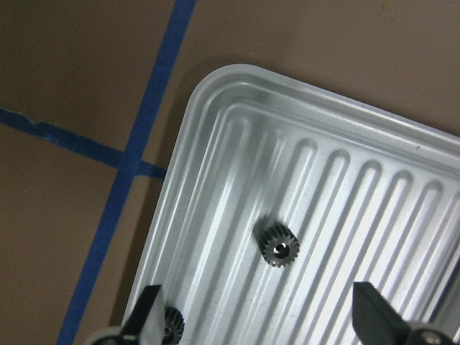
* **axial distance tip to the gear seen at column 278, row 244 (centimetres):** 3.4
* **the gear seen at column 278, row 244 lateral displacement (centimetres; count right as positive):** 1.5
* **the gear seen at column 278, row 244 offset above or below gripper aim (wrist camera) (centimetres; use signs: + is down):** -1.2
